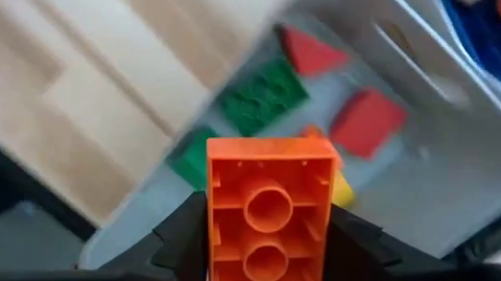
**In pixel coordinates, is x of the orange block located at (272, 174) minus x of the red block located at (371, 117) positive or negative?**
negative

**After a quarter turn clockwise of the image, which of the red block located at (371, 117) or the orange block located at (272, 174) lies closer to the left edge?**
the orange block

**Would moving the orange block located at (272, 174) rightward in the camera view bring it horizontally closer to the red block located at (371, 117)?**
yes

